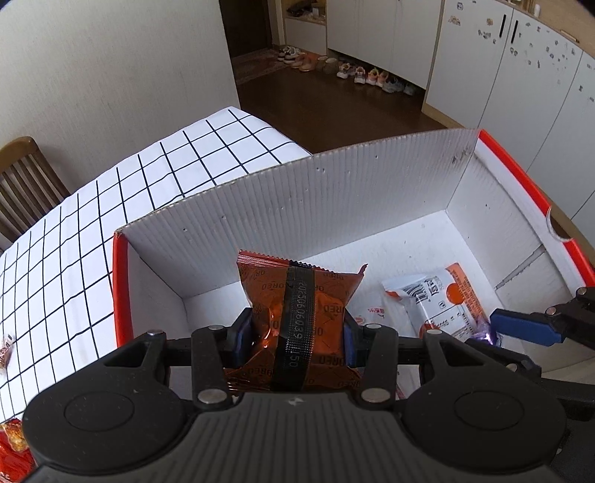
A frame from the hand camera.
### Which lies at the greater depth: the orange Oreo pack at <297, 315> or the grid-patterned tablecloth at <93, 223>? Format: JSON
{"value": "grid-patterned tablecloth"}

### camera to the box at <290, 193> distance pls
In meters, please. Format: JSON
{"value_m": 0.168}

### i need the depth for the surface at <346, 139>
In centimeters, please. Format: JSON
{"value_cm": 144.2}

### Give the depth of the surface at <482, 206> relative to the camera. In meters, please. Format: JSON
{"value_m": 0.195}

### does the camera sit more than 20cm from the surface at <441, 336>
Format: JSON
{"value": false}

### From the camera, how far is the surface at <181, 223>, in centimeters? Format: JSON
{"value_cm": 15.3}

